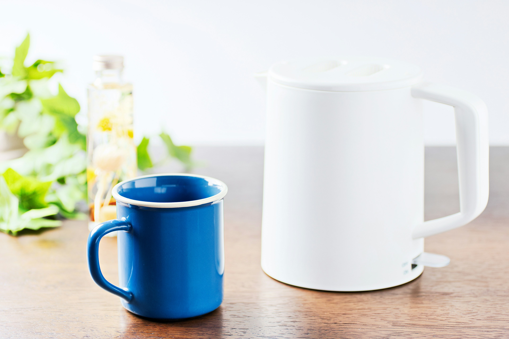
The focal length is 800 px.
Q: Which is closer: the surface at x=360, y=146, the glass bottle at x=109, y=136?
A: surface at x=360, y=146
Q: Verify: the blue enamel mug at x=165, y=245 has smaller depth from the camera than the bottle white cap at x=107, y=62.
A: Yep
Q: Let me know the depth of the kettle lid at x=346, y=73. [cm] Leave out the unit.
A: 63.8
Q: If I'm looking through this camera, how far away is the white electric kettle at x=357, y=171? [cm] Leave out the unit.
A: 61.6
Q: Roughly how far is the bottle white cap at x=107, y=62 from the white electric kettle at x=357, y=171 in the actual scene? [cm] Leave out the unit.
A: 26.8
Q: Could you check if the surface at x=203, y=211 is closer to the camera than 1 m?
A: Yep
